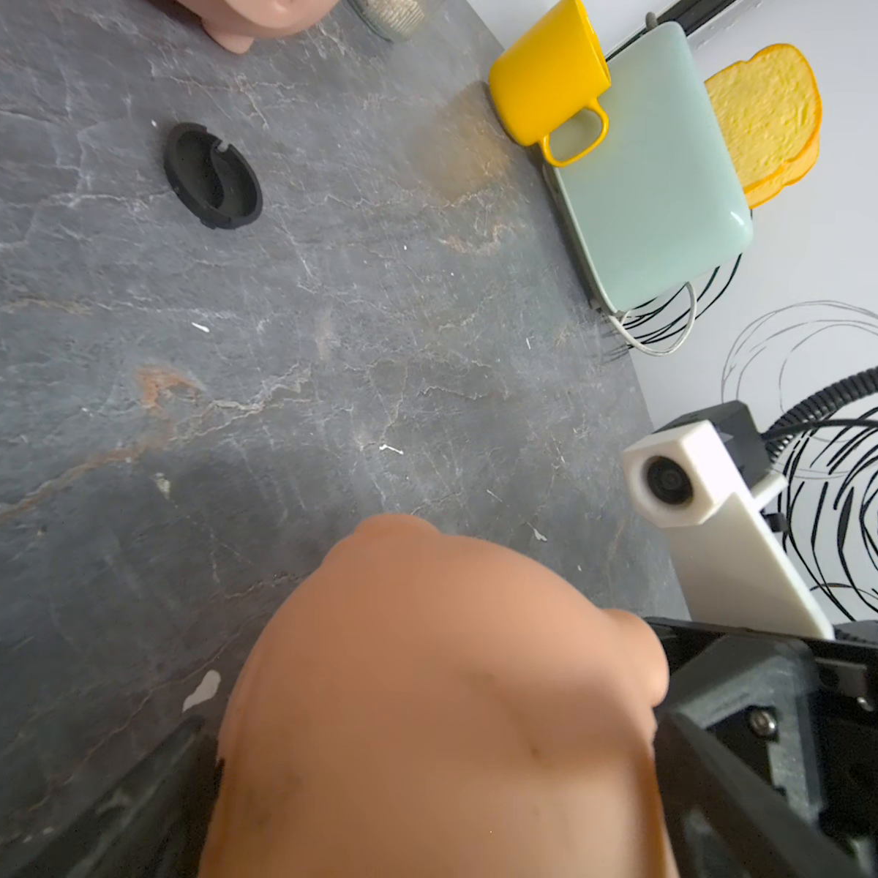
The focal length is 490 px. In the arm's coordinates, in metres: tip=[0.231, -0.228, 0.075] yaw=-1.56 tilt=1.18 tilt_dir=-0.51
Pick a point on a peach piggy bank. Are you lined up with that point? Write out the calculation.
Peach piggy bank: pixel (238, 31)
Spot straight below the gripper: (431, 721)
Offset right in the image ≈ -0.051 m
Offset up in the image ≈ 0.224 m
Image right, in the arm's axes = (cos(yaw), sin(yaw)) = (cos(-1.56), sin(-1.56)) = (0.011, -1.000)
Image up, in the arm's axes = (-sin(yaw), cos(yaw)) = (1.000, 0.011)
Move = offset right × image right + offset up × image up = -0.051 × (0.011, -1.000) + 0.224 × (1.000, 0.011) = (0.223, 0.053) m
New position = tip + move = (0.231, -0.228) + (0.223, 0.053) = (0.454, -0.175) m
Length of the move = √(0.223² + 0.053²) = 0.229 m
Lined up (within 0.02 m)? 0.229 ≥ 0.02, so no
